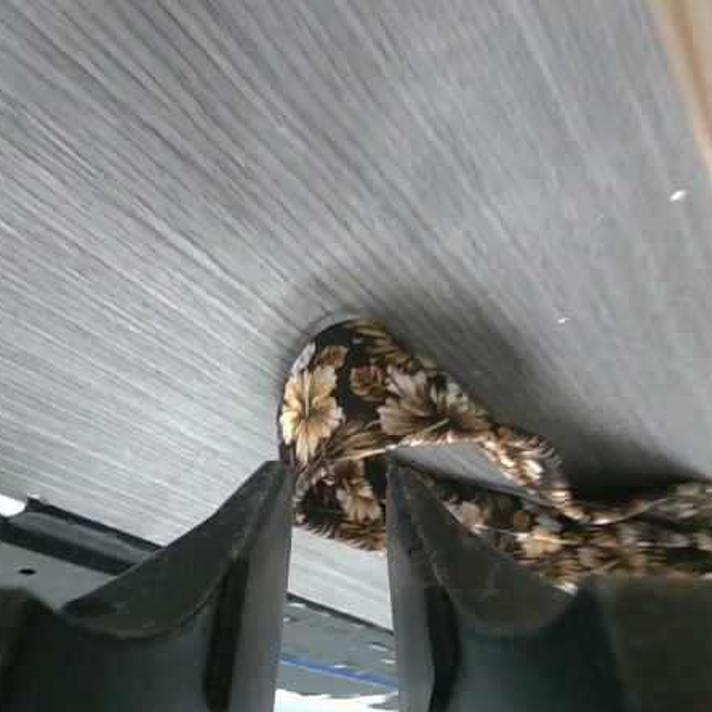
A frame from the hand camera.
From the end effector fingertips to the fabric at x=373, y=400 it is 2.8 centimeters.
